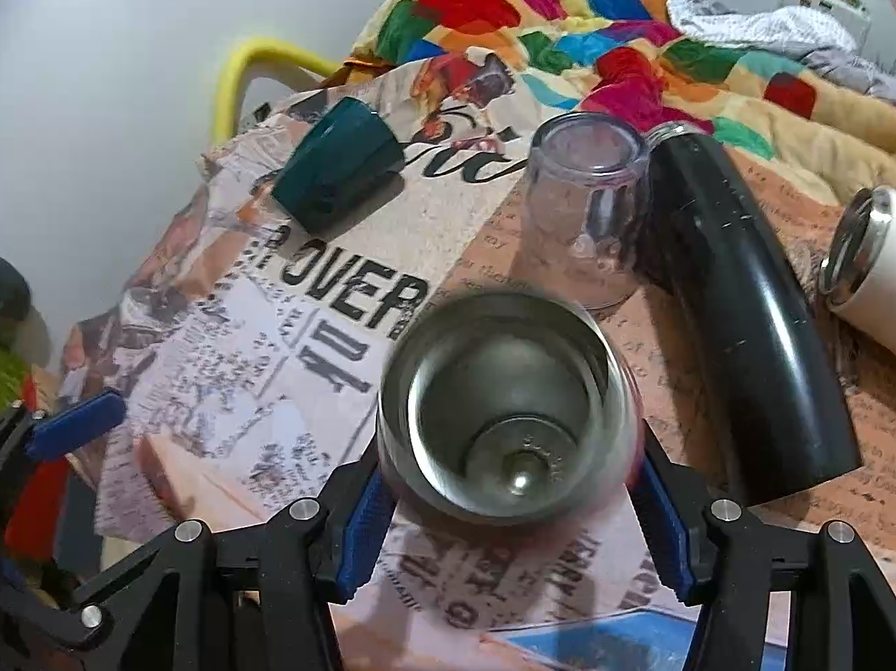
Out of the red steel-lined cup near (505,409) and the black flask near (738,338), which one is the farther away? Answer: The black flask
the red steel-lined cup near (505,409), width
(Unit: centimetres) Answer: 5.7cm
